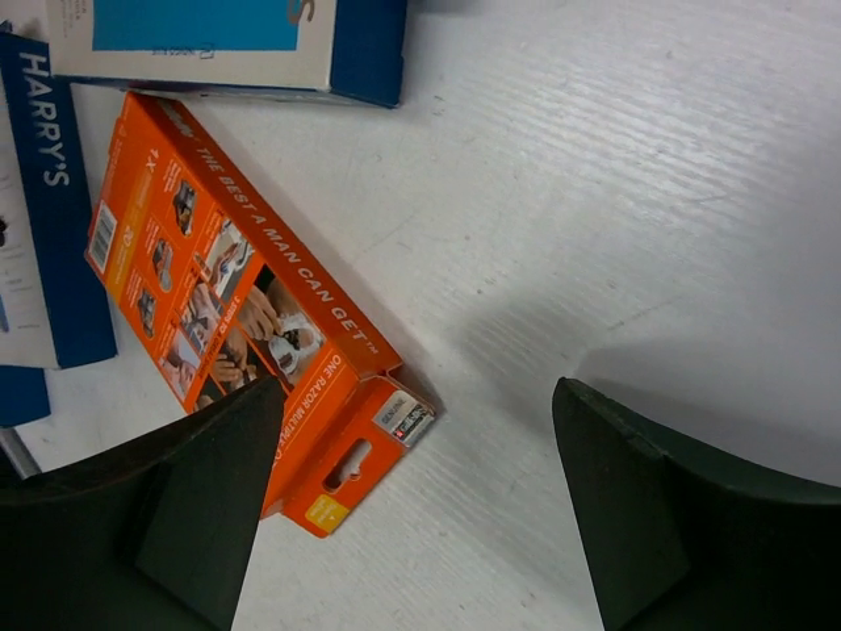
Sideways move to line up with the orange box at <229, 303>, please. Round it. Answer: 7 centimeters left.
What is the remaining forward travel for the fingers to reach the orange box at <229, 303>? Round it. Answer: 5 centimeters.
